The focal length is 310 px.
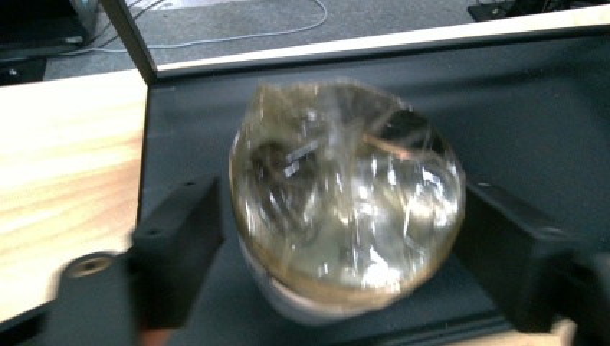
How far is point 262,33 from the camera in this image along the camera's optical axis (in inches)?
48.77

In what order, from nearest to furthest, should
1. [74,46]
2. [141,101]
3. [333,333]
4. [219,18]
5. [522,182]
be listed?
1. [333,333]
2. [522,182]
3. [141,101]
4. [74,46]
5. [219,18]

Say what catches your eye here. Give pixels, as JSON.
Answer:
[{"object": "clear glass jar", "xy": [346, 195]}]

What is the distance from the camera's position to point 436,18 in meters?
1.321

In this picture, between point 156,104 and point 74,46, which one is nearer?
point 156,104

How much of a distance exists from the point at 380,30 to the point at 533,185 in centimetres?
123.7

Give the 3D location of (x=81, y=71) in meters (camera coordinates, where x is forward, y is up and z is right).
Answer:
(1.082, 0.356, -0.782)

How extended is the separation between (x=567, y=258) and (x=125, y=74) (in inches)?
11.15

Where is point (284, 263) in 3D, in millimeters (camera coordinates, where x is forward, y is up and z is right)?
(55, -16, -4)

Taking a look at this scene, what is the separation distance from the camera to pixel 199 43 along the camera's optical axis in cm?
119.9

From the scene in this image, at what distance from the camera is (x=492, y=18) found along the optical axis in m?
1.241

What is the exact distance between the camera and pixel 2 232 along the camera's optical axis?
182mm

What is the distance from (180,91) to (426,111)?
6.89 inches

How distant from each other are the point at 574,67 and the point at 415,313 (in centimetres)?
23.9

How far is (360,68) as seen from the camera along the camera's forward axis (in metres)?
0.237

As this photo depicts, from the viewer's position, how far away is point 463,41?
0.820 feet

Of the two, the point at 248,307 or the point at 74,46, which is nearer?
the point at 248,307

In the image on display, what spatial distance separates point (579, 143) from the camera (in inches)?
8.40
